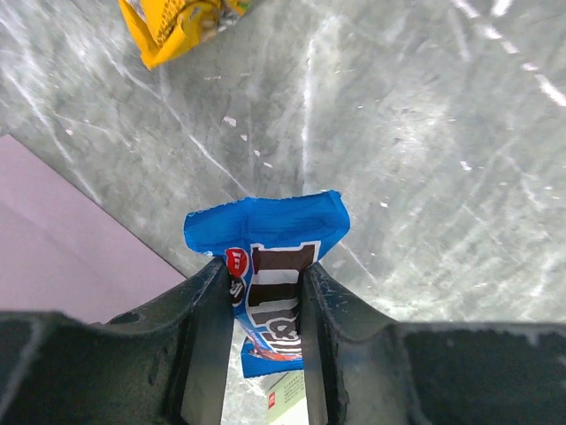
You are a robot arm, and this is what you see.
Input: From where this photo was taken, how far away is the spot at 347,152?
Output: approximately 18.4 cm
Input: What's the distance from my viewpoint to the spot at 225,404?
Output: approximately 34.8 cm
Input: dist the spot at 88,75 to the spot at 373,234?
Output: approximately 17.7 cm
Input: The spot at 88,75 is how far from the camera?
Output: approximately 16.9 cm
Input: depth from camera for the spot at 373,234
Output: approximately 21.3 cm
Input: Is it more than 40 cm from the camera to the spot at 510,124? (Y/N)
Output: N
